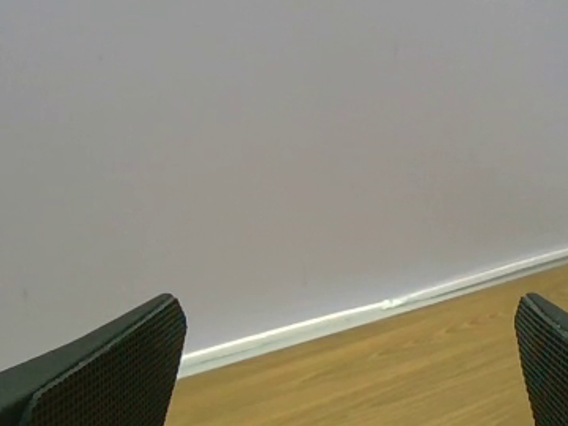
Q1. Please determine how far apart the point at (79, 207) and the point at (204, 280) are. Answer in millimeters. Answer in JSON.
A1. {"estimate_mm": 159}

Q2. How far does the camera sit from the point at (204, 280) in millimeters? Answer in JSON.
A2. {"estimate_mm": 734}

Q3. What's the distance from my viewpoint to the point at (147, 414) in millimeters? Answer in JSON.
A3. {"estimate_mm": 131}

